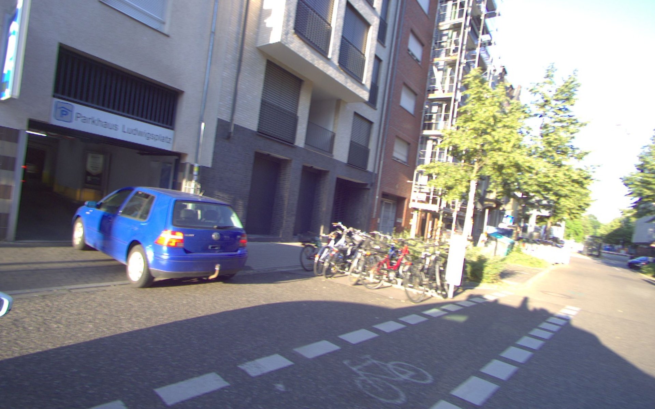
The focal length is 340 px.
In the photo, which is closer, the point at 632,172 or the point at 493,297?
the point at 493,297

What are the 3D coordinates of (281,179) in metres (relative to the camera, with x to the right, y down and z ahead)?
(-1.72, -1.21, 12.26)

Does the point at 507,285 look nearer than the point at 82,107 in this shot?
No

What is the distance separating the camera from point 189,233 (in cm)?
484

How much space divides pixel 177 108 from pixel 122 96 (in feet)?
5.56

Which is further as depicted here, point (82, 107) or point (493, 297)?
point (493, 297)

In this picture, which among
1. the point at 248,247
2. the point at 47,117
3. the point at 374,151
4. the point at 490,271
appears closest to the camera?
the point at 248,247

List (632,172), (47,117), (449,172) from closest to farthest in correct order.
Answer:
(47,117), (449,172), (632,172)

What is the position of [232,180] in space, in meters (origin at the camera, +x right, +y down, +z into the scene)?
(-2.86, -0.95, 10.02)

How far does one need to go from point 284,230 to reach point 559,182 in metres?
14.1

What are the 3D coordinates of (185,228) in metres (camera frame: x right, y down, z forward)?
(-2.04, 0.20, 4.79)

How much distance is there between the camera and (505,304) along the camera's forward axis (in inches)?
285

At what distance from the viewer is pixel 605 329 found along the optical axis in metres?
6.22

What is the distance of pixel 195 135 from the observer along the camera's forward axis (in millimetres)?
8895

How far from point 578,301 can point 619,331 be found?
3.43 m

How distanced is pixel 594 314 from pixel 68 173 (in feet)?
58.9

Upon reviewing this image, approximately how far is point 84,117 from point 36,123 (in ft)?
2.66

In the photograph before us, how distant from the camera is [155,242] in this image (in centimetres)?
477

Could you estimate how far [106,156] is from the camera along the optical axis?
1216cm

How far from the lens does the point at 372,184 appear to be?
1645cm

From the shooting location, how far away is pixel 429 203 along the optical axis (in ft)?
74.7

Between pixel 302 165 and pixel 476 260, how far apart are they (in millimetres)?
6559

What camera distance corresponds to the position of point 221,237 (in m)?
5.22
